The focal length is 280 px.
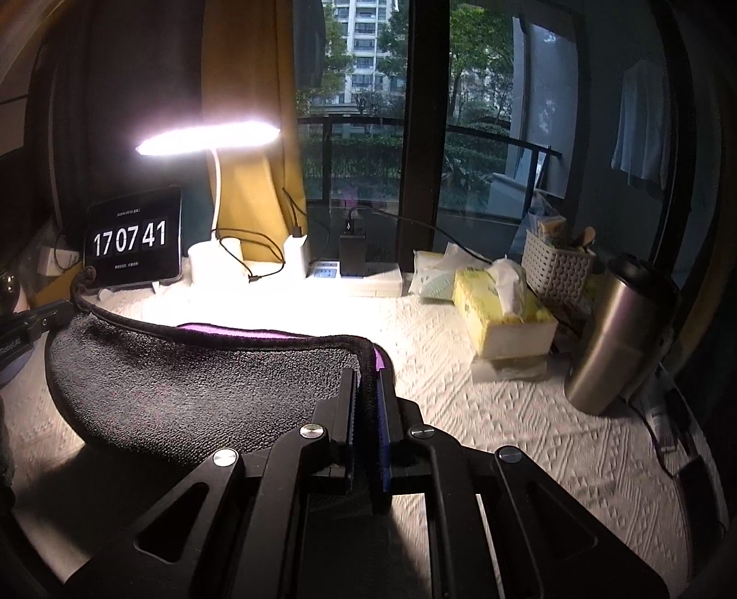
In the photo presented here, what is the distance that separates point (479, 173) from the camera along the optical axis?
215.5cm

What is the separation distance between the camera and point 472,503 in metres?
0.049

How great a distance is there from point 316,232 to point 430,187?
231 mm

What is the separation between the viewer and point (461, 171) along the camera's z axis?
2.199 meters

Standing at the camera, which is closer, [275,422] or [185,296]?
[275,422]

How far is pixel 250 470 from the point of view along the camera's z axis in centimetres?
6.4

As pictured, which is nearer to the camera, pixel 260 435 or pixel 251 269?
pixel 260 435

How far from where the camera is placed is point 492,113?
1896mm

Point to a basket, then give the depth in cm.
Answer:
(558, 272), 34.4 cm

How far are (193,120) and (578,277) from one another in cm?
67.2

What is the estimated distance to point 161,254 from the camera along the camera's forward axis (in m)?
0.417

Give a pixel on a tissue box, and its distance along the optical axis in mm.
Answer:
(497, 316), 263 mm

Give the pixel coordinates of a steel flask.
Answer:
(613,337)

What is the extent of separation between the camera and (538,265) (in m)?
0.367

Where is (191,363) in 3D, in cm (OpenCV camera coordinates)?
(-11.2, 4.0, 15.7)

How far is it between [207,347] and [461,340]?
289mm

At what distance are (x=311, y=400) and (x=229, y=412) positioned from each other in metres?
0.045

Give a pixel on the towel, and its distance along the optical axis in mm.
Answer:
(198,383), 145 mm

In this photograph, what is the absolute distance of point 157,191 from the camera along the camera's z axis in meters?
0.405

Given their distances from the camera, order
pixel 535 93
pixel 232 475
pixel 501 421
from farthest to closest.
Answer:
1. pixel 535 93
2. pixel 501 421
3. pixel 232 475

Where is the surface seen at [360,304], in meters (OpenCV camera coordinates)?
(-0.006, 0.003, 0.412)
